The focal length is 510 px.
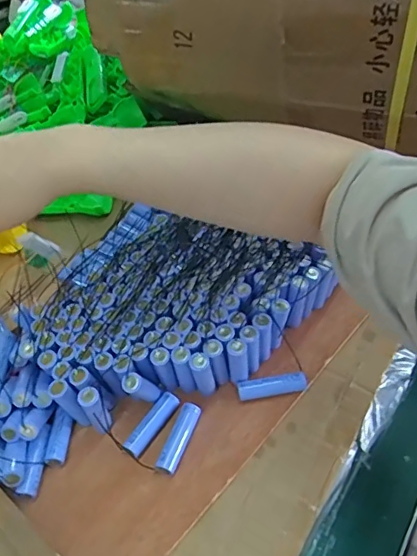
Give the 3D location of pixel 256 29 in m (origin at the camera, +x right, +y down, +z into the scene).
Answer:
(0.052, -0.271, 0.561)

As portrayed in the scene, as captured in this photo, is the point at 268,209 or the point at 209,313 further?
the point at 209,313

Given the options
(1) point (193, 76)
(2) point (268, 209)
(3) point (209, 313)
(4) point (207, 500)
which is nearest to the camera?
(2) point (268, 209)

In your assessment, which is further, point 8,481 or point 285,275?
point 285,275

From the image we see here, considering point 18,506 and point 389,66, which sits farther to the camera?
point 389,66

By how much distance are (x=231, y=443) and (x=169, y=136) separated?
28.0 cm

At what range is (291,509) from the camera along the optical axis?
43.7 cm

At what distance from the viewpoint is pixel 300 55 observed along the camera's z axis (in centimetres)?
56.0

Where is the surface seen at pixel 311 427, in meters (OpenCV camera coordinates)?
(0.097, 0.142, 0.485)

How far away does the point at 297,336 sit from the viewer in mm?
550

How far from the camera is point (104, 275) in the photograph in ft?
1.750

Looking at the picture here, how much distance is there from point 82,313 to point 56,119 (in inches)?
16.67

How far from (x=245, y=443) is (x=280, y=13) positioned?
1.435 ft

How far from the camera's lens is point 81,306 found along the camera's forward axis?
50.8cm

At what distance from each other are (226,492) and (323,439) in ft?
0.344

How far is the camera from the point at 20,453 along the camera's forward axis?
45.0 cm

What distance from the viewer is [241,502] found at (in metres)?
0.439

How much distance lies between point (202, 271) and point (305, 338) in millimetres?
133

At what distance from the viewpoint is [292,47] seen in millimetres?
557

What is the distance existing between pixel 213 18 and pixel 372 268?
0.393 meters

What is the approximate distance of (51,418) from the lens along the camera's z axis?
479 millimetres

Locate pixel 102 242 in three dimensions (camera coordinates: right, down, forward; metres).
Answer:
(-0.125, -0.041, 0.601)

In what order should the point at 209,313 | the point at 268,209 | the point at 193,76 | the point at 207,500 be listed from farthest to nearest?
1. the point at 193,76
2. the point at 209,313
3. the point at 207,500
4. the point at 268,209
